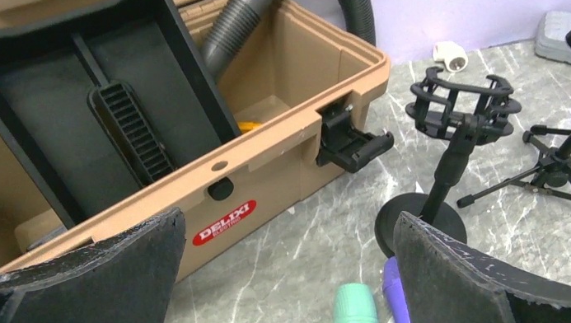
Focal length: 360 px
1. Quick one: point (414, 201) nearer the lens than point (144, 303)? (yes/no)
No.
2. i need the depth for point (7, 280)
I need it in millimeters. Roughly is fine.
It's roughly 76mm from the lens.
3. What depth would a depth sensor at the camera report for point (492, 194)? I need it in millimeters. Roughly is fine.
Roughly 469mm.
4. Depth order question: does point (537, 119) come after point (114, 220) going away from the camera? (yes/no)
Yes.
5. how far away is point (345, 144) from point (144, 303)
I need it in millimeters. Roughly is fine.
Best guess: 279mm.
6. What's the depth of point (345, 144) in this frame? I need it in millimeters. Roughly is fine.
Maybe 363mm.
